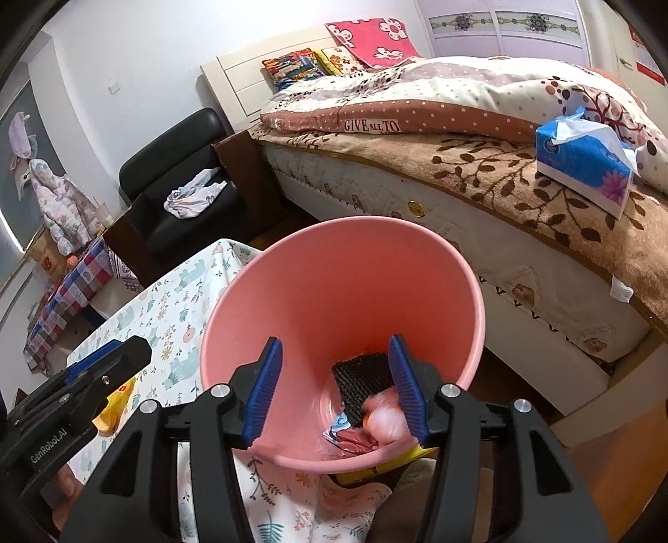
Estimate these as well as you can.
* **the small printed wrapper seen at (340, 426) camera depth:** 28.9 cm
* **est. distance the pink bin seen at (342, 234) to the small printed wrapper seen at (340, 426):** 23.7 cm
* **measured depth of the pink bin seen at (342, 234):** 25.8 cm
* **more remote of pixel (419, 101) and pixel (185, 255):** Pixel (185, 255)
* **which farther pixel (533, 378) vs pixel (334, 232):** Pixel (533, 378)
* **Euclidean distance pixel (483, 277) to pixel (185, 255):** 124.8 cm
